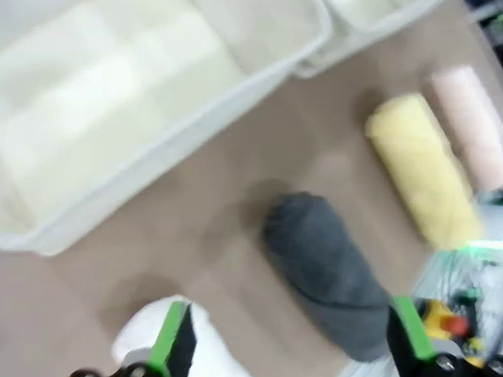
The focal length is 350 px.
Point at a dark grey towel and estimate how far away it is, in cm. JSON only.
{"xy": [315, 253], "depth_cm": 30.1}
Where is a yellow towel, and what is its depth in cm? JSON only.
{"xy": [404, 130], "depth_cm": 39.0}
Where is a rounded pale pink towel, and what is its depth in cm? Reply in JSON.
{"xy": [462, 105], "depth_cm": 47.1}
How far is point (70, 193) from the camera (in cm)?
26.8
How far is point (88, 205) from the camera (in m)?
0.18
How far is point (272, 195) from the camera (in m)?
0.37
